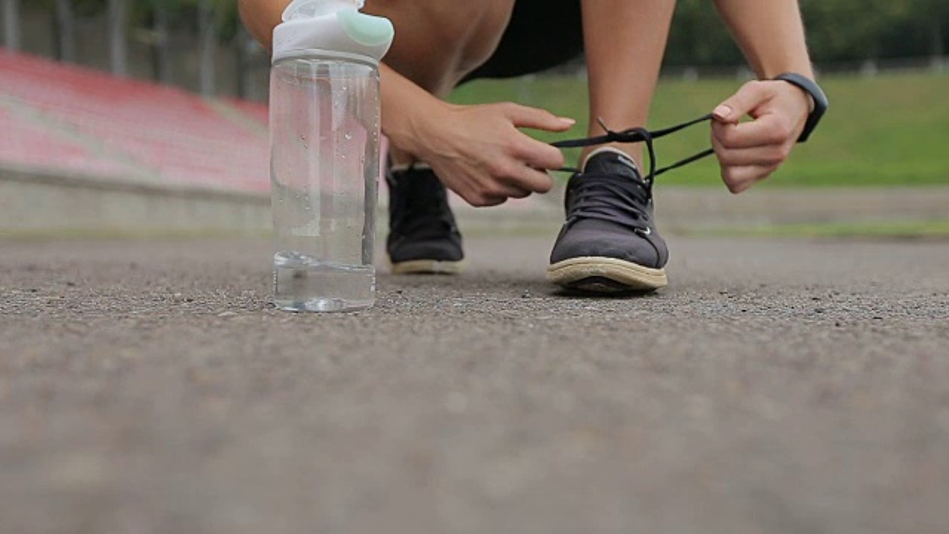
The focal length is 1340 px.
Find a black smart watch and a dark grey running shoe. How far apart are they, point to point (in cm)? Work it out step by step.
Black smart watch: pixel (814, 97), depth ≈ 112.6 cm
Dark grey running shoe: pixel (608, 230), depth ≈ 106.4 cm
Gap across the image ≈ 21.3 cm
Depth gap = 112.6 - 106.4 = 6.2 cm
Distance = sqrt(gap across the image^2 + depth gap^2) = sqrt(21.3^2 + 6.2^2) = 22.2 cm
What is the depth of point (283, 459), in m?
0.637
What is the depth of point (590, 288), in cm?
106.7
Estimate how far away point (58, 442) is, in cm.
64.4
